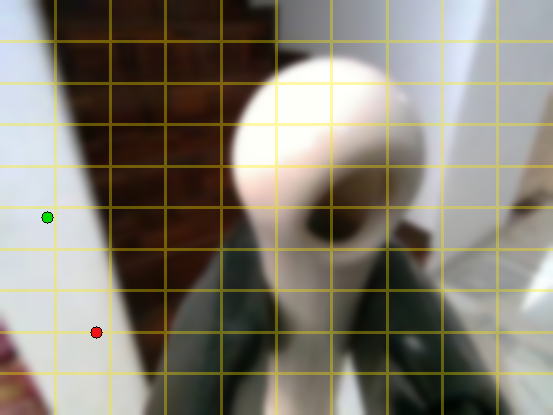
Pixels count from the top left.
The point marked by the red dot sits 54 cm from the camera.
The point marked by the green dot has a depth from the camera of 43 cm.
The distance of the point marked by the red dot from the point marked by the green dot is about 21 cm.
